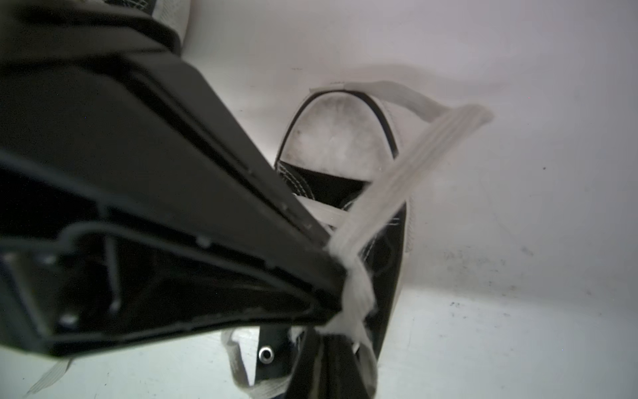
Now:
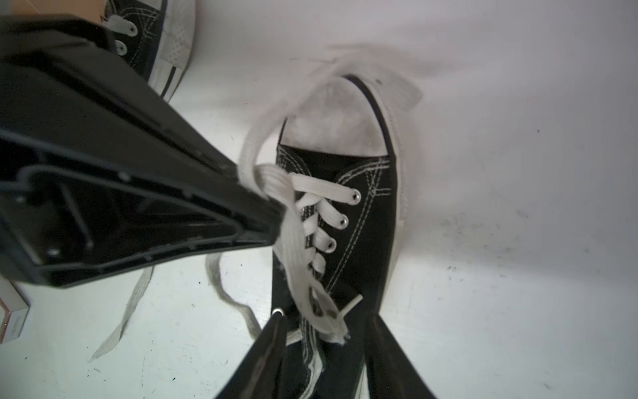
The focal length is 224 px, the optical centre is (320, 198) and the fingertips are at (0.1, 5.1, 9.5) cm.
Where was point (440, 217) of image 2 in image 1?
[445, 250]
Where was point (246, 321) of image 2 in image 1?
[230, 359]
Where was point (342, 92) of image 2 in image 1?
[353, 112]
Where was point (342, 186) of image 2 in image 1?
[348, 212]
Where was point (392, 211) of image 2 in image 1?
[399, 242]
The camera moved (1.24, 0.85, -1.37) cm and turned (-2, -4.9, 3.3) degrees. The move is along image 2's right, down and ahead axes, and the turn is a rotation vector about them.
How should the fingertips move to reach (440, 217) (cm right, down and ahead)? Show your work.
Same point in image 1: (445, 250)
Lens distortion: small
With the camera's turn undone = (445, 250) rotated by (2, 4.9, -3.3) degrees = (473, 236)
Parallax in x = 473 - 440 = 33 px
Pixels from centre = 473 - 320 = 153 px
Depth = (focal length * move right - pixels from centre * move ahead) / parallax = (224 * 1.24 - 153 * (-1.37)) / 33 = (277.76 - (-209.61)) / 33 = 487.37 / 33 = 14.8 cm
Right of the camera = (x - centre x) * depth / focal length = (440 - 320) * 14.8 / 224 = 7.9 cm
Down from the camera = (y - centre y) * depth / focal length = (217 - 198) * 14.8 / 224 = 1.3 cm
From the fingertips = (right, down, depth) - fingertips = (7.9, 1.3, 14.8) - (0.1, 5.1, 9.5) = (7.8, -3.8, 5.3) cm
Between the fingers? no
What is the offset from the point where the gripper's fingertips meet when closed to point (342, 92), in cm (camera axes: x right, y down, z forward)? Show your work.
Same point in image 1: (353, 112)
Lens distortion: small
With the camera's turn undone = (353, 112) rotated by (2, 4.9, -3.3) degrees = (368, 99)
Parallax in x = 368 - 342 = 26 px
Pixels from centre = 368 - 320 = 48 px
Depth = (focal length * move right - pixels from centre * move ahead) / parallax = (224 * 1.24 - 48 * (-1.37)) / 26 = (277.76 - (-65.76)) / 26 = 343.52 / 26 = 13.2 cm
Right of the camera: about 1.3 cm
Down from the camera: about -5.8 cm
From the fingertips = (right, down, depth) - fingertips = (1.3, -5.8, 13.2) - (0.1, 5.1, 9.5) = (1.2, -10.9, 3.7) cm
Between the fingers? no
